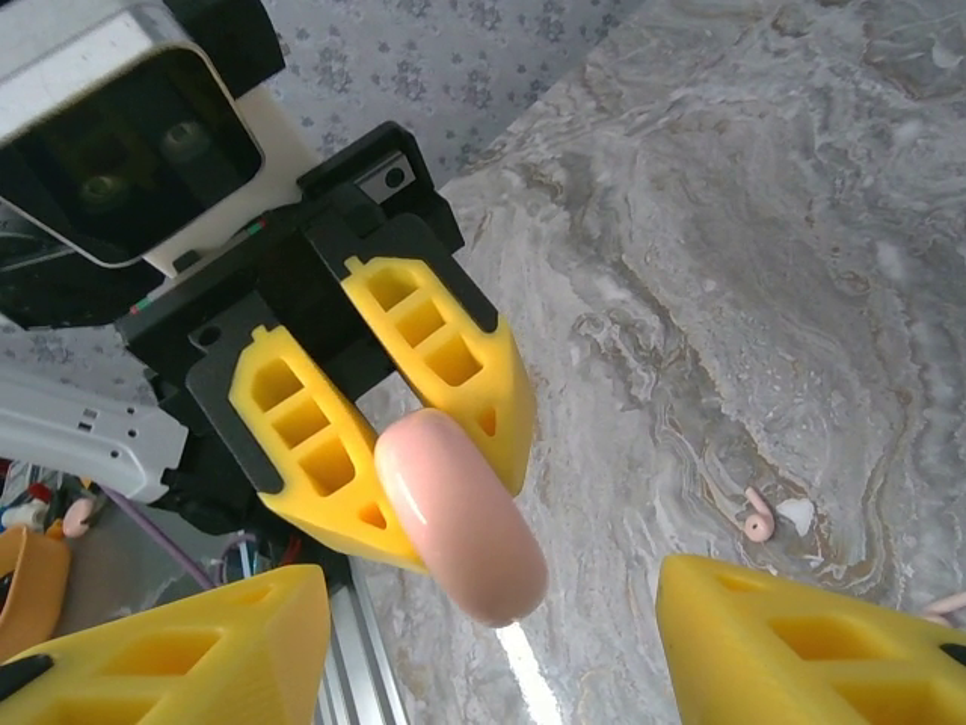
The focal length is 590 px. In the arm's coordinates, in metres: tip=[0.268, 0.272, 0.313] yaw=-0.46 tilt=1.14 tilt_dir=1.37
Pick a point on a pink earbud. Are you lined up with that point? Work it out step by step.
Pink earbud: at (759, 524)
Where the gripper would land, going straight down: (771, 718)
Error right in the picture: about 0.021 m, after correcting for the viewing angle (in raw pixels, the point is left of the landing spot)
Error up in the picture: about 0.095 m
Picture right, in the arm's axes = (cos(yaw), sin(yaw)) = (cos(-0.46), sin(-0.46)) = (0.896, -0.444)
Picture up, in the arm's axes = (-sin(yaw), cos(yaw)) = (0.444, 0.896)
Move = error right * picture right + error up * picture up = 0.021 * (0.896, -0.444) + 0.095 * (0.444, 0.896) = (0.061, 0.076) m
Target = tip + move = (0.268, 0.272) + (0.061, 0.076) = (0.329, 0.348) m
Length of the move = sqrt(0.061^2 + 0.076^2) = 0.097 m
Lined up (within 0.02 m)? 0.097 >= 0.02, so no
